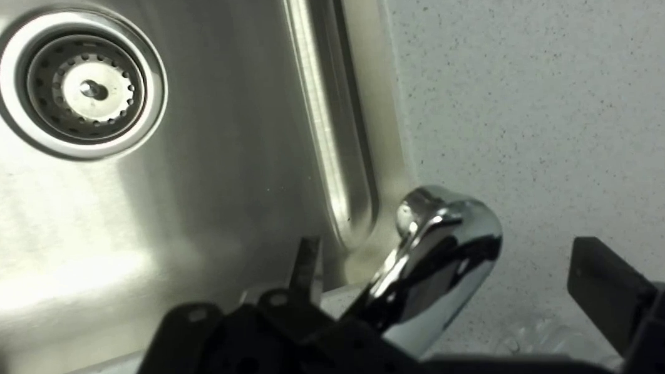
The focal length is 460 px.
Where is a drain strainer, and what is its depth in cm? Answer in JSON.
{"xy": [79, 67], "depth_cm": 36.8}
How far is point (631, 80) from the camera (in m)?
0.317
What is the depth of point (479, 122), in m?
0.287
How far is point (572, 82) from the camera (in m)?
0.303
